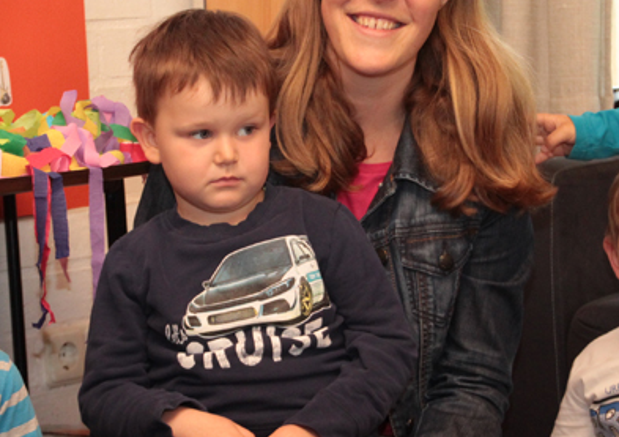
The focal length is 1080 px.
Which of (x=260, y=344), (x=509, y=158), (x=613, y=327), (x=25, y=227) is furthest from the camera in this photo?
(x=25, y=227)

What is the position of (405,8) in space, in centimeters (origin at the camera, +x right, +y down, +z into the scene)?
(13, -28, 145)

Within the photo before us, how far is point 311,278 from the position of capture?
1275 mm

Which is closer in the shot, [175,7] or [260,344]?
[260,344]

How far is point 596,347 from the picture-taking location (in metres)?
1.66

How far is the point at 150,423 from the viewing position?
3.91ft

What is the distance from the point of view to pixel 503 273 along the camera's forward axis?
4.96 ft

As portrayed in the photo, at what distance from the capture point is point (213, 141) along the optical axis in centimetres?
128

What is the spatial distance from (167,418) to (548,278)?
1.24 meters

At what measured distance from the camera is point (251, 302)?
124cm

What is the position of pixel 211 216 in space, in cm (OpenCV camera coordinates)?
(-12, 0, 133)

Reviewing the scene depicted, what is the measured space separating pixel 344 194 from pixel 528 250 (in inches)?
10.7

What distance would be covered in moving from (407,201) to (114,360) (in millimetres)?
469

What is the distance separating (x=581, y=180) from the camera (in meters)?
2.26

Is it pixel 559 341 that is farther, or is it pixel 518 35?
pixel 518 35

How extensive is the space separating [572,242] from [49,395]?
1245 mm

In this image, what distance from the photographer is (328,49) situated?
154 centimetres

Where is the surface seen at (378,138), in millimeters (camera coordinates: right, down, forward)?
(100, -116, 1563)

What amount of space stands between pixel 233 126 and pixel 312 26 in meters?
0.31

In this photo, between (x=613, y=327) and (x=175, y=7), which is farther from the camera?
(x=175, y=7)

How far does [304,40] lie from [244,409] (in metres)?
0.56

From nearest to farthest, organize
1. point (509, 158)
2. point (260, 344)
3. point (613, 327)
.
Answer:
point (260, 344) < point (509, 158) < point (613, 327)

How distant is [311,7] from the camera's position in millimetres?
1532
